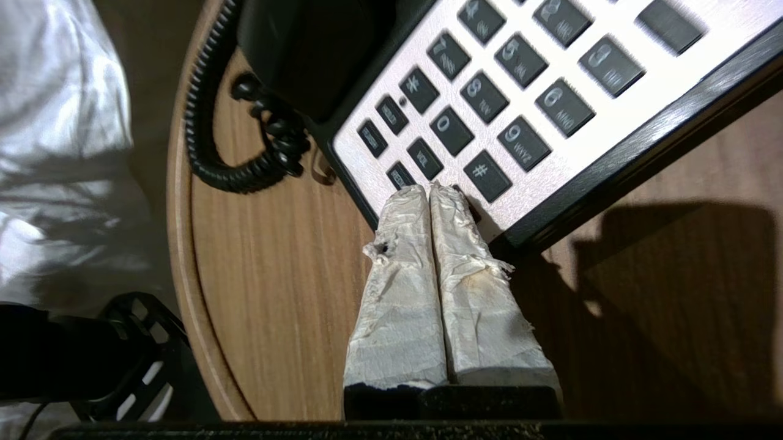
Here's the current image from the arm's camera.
What would the keypad at x=489, y=97 measure tip to tip?
=> about 0.015 meters
